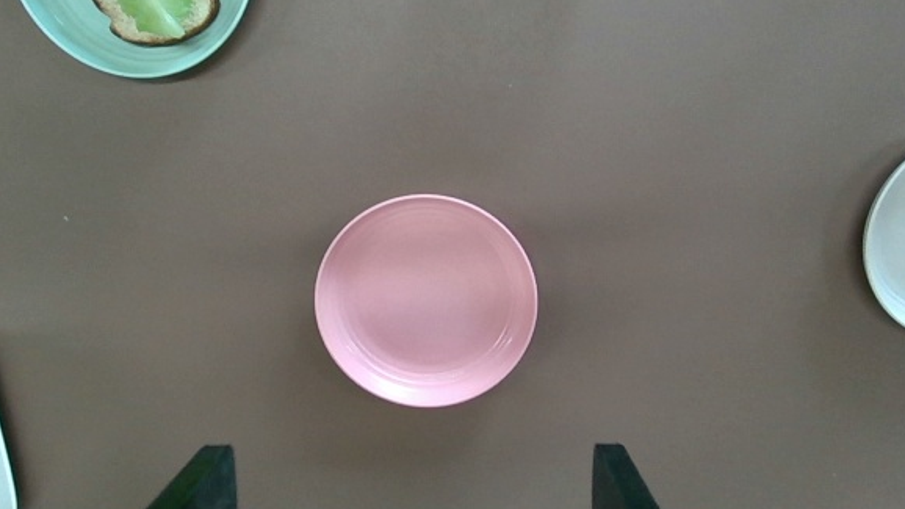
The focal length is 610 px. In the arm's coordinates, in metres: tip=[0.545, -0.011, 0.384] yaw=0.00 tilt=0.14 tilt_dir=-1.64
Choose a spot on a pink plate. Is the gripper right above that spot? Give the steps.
Pink plate: pixel (426, 284)
Spot straight below the gripper: (446, 202)
Gap right in the picture ~ -0.020 m
Gap up in the picture ~ -0.078 m
Picture right, in the arm's axes = (cos(yaw), sin(yaw)) = (cos(0.00), sin(0.00)) = (1.000, 0.000)
Picture up, in the arm's axes = (-sin(yaw), cos(yaw)) = (0.000, 1.000)
Move = gap right * picture right + gap up * picture up = -0.020 * (1.000, 0.000) + (-0.078) * (0.000, 1.000) = (-0.020, -0.078) m
Target = tip + move = (0.545, -0.011) + (-0.020, -0.078) = (0.525, -0.089) m
Length of the move = sqrt((-0.020)**2 + (-0.078)**2) = 0.081 m
Lined up (within 0.02 m)? 0.081 >= 0.02, so no
